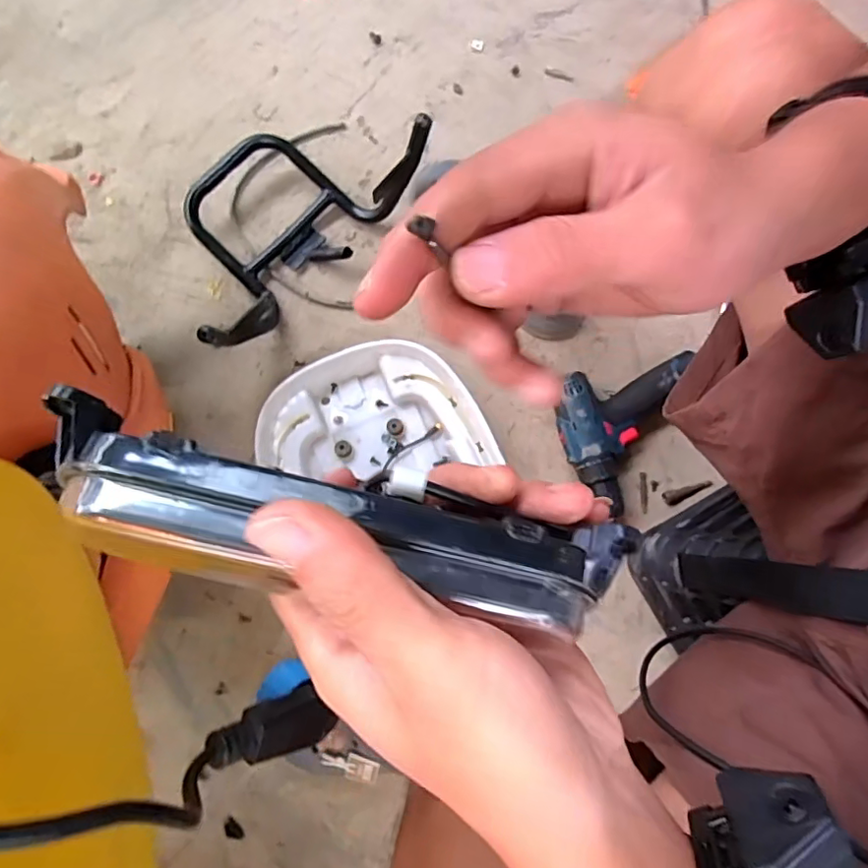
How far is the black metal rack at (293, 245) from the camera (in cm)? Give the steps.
Edges: (196, 338), (429, 115)
Physical span ≈ 38.7 cm
Span in pixels = √((429 − 196)² + (338 − 115)²) = 323 px
Focal length ≈ 560 px
Depth = focal length × physical span / span in pixels = 560 × 38.7 / 323 = 67.1 cm
